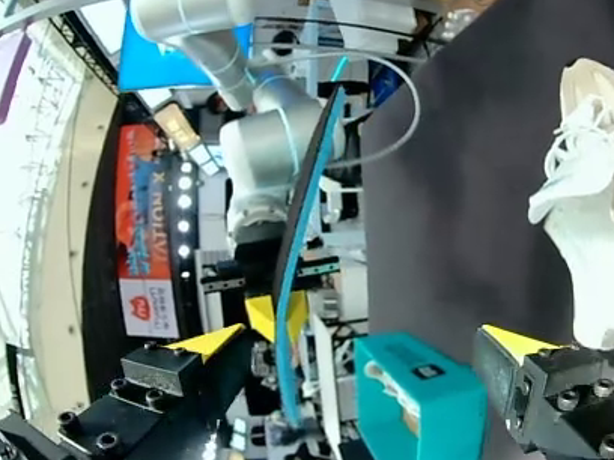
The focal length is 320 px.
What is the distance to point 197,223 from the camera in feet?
20.140

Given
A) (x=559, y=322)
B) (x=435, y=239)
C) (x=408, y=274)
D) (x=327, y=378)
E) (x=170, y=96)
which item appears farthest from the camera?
(x=170, y=96)

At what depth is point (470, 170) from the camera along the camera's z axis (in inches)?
19.34

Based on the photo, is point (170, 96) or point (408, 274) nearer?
point (408, 274)

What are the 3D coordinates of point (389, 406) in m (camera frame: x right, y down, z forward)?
(0.210, 0.506, 0.783)

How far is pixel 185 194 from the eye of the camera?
603.0 centimetres

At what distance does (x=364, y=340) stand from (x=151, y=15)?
0.788m

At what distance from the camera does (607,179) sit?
13.8cm

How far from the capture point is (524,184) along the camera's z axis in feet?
1.189

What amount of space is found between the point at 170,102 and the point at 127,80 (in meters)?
4.288

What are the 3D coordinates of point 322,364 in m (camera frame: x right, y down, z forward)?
(0.094, 1.076, 2.391)

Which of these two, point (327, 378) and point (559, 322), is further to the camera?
point (327, 378)

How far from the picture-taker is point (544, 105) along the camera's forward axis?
0.307 meters

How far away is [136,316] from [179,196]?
8.900 feet

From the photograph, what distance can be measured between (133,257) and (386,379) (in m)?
6.444

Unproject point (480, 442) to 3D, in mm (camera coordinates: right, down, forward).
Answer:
(299, 410, 431)

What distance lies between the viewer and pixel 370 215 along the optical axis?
1.012 metres

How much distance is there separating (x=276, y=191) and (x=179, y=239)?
6.220 metres

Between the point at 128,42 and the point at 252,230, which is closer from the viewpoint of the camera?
the point at 252,230

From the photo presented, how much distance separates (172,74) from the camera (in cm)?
122.3

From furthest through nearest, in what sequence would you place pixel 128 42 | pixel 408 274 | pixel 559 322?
1. pixel 128 42
2. pixel 408 274
3. pixel 559 322

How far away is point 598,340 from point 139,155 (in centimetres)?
686.8

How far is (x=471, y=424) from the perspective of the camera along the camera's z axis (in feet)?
1.405
